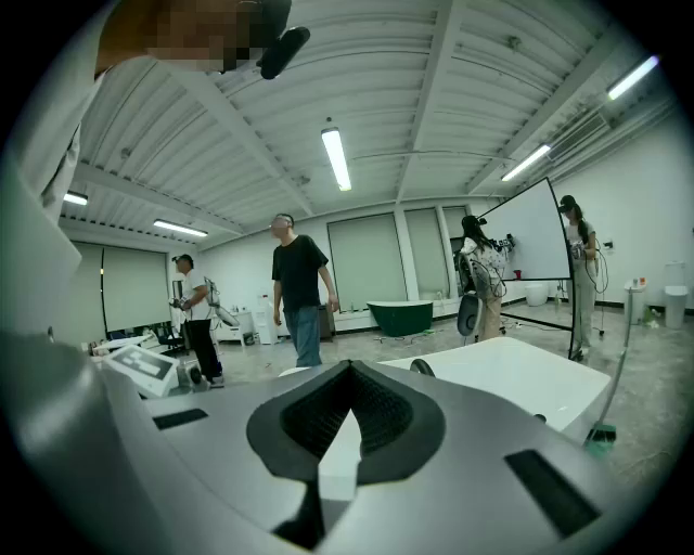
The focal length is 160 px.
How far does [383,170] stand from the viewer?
4822 millimetres

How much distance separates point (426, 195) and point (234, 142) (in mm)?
6764

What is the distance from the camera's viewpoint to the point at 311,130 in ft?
10.057

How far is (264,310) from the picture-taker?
19.405ft

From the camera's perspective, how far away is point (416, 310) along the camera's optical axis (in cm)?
482.1

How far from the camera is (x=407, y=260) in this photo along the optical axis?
6.425 m

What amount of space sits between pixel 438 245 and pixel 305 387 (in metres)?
7.502

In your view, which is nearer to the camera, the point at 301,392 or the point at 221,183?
the point at 301,392

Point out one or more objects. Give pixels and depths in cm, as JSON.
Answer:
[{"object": "green tub", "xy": [405, 317], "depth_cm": 486.5}]

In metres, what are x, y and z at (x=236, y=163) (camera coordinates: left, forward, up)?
(3.004, 3.390, 3.082)

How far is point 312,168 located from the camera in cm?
436.7

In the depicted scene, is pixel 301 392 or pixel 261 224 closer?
pixel 301 392

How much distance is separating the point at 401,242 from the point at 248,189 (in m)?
5.988

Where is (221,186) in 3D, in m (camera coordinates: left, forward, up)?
(3.979, 4.015, 2.838)

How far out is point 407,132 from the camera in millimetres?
3330

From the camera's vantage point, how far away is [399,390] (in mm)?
65

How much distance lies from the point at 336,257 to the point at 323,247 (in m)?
0.694

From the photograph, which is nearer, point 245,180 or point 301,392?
point 301,392
